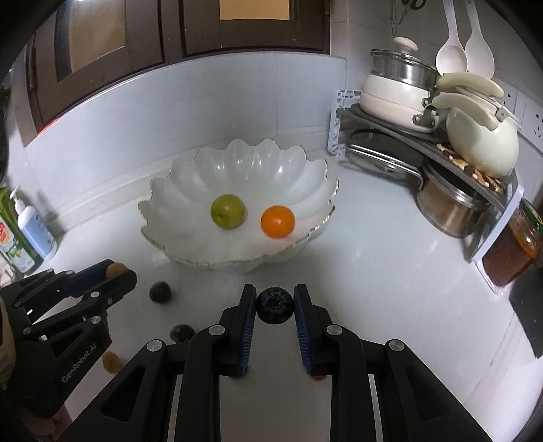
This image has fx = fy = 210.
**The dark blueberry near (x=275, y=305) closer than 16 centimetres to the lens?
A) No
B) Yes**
B)

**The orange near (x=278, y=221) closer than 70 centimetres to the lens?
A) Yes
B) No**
A)

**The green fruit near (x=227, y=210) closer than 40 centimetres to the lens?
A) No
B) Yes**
B)

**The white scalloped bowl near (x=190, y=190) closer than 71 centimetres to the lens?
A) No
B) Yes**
B)

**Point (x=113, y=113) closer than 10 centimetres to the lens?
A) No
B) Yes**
A)

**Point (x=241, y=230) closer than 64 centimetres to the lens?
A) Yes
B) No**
A)

